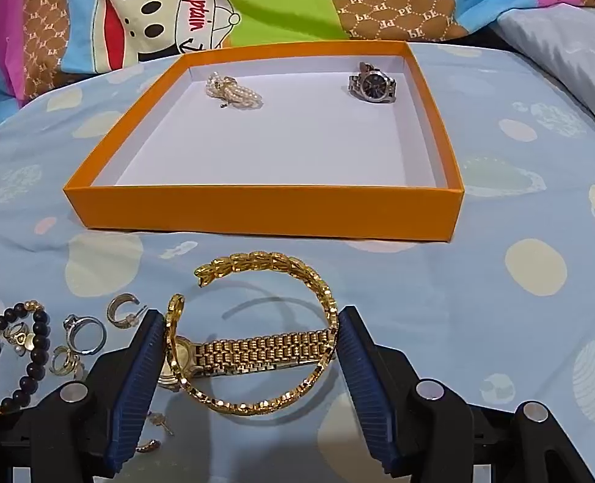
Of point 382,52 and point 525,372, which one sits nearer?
point 525,372

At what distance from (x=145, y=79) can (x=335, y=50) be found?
20.4 cm

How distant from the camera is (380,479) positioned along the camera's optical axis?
109 mm

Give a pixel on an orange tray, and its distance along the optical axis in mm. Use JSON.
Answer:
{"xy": [262, 212], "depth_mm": 174}

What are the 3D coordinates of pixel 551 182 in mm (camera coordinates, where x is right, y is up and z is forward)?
(159, 34, 195)

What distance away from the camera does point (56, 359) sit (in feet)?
0.486

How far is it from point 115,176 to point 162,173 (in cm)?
3.3

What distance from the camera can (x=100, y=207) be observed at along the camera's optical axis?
187mm

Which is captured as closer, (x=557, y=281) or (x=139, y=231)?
(x=557, y=281)

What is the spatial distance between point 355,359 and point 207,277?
0.063 meters

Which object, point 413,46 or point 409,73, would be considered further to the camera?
point 413,46

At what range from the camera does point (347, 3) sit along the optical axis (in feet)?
1.321

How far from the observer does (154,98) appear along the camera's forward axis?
0.894ft

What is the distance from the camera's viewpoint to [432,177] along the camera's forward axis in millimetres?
207

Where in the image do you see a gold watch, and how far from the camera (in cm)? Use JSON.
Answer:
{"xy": [250, 352], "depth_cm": 14.5}

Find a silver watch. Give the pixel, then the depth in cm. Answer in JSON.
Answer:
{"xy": [372, 83], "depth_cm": 26.6}

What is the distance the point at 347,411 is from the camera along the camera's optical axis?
127 millimetres

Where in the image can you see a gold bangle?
(280, 395)

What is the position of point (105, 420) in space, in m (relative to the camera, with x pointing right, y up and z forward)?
(-0.039, -0.039, 0.066)

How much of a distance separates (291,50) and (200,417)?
0.972 feet

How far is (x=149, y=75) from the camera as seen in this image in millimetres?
363

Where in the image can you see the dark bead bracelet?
(39, 346)
